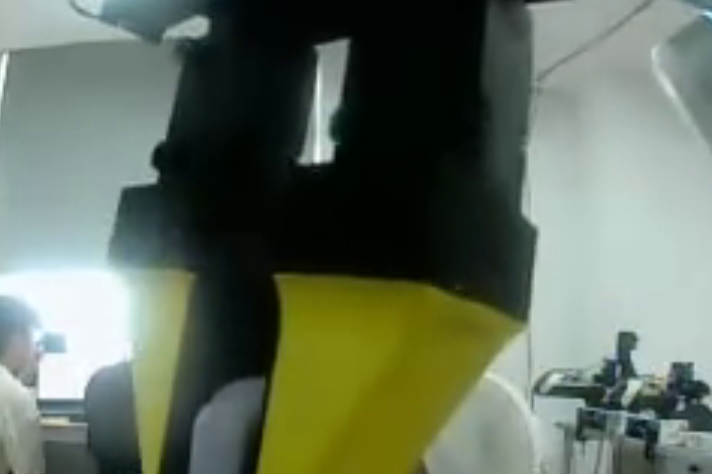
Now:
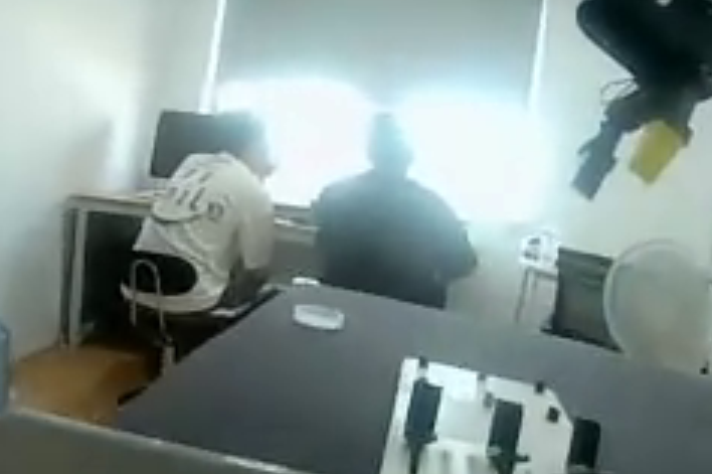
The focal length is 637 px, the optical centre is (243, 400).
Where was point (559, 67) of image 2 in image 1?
hidden
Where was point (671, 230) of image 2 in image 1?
hidden
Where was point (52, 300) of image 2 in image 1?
out of view
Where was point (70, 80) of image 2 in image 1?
out of view
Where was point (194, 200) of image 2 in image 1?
out of view
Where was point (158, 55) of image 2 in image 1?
out of view
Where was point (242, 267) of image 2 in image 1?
out of view
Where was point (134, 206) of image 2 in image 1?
out of view
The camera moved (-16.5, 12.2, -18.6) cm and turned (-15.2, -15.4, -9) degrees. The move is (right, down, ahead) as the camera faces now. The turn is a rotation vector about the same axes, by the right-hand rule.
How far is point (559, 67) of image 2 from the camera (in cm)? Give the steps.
In image 1: hidden, so can't triangulate
Depth ≈ 240.5 cm
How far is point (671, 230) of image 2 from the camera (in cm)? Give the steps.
In image 1: hidden, so can't triangulate
Depth ≈ 246.1 cm
